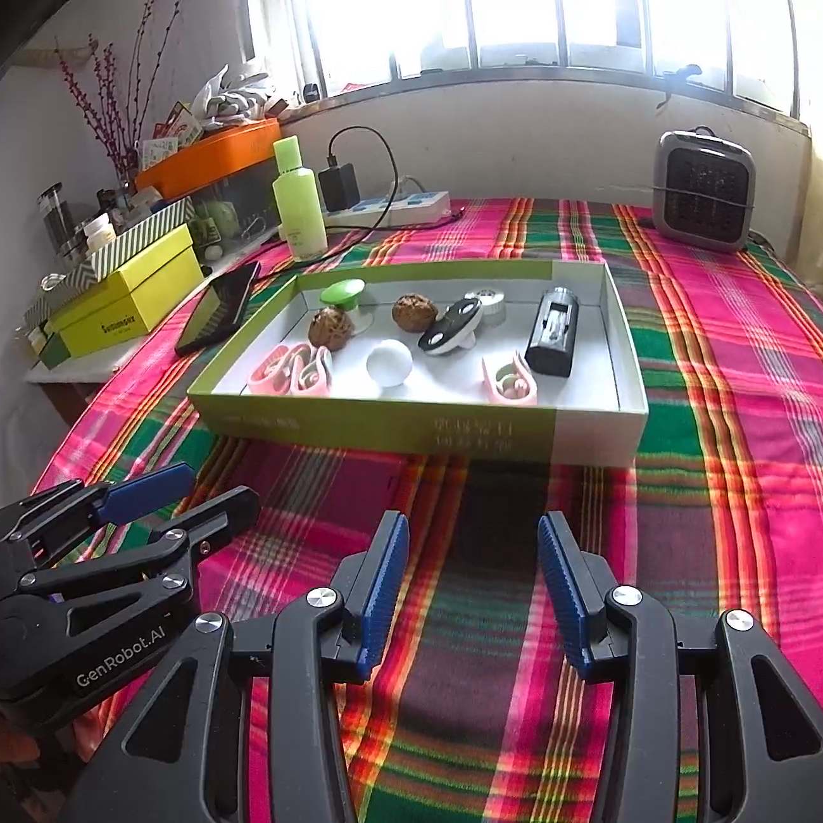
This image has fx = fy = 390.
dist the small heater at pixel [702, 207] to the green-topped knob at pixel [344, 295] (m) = 0.370
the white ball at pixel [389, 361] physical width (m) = 0.026
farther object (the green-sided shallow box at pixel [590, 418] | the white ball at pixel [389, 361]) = white ball
